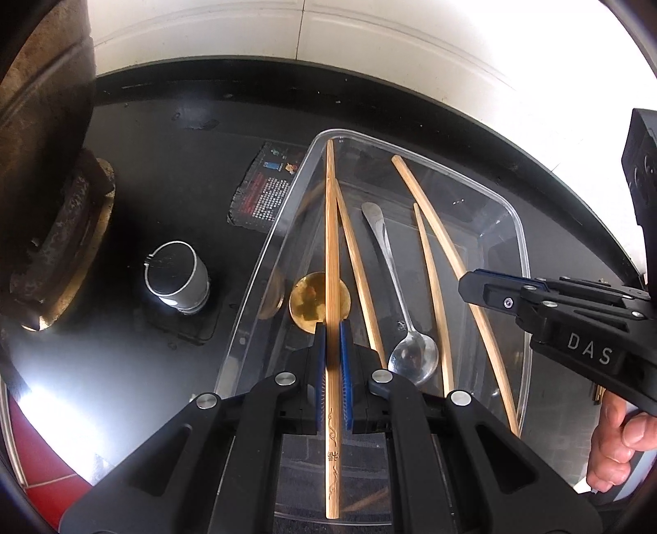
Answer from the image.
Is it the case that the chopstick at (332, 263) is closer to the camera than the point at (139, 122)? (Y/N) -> Y
